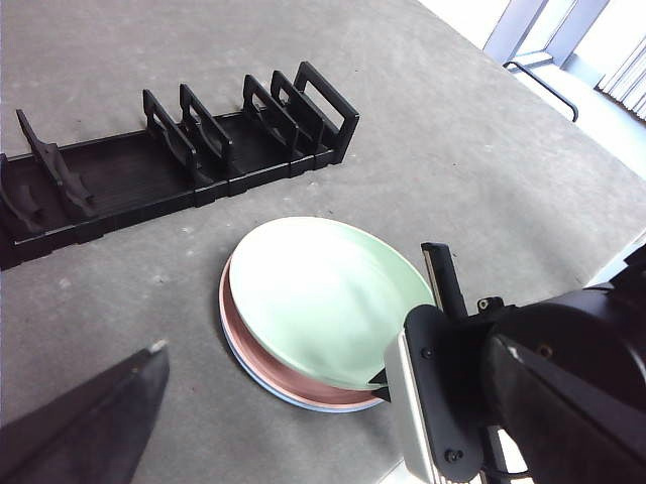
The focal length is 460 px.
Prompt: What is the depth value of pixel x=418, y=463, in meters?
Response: 0.214 m

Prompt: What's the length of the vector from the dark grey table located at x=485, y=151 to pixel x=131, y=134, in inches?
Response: 21.1 in

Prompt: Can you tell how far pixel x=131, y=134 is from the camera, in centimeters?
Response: 52.3 cm

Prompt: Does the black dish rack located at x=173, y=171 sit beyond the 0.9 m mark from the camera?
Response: no

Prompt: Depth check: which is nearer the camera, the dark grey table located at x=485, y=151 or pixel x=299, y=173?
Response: pixel x=299, y=173

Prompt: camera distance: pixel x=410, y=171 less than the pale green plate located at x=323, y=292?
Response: no

